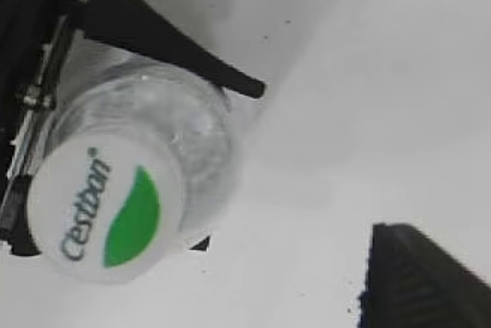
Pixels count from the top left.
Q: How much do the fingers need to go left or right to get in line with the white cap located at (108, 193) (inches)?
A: The left-right offset of the white cap located at (108, 193) with respect to the end effector is 0.5 in left.
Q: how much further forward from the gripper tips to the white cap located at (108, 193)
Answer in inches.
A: Moving straight along its axis, the tool tip reaches the level of the white cap located at (108, 193) after 1.0 in.
